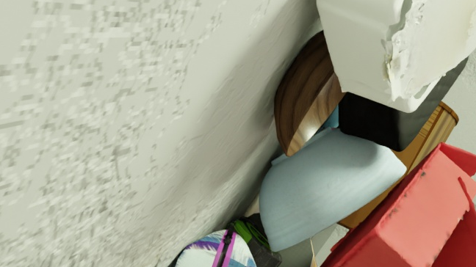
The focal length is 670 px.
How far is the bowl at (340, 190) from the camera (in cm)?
64.8
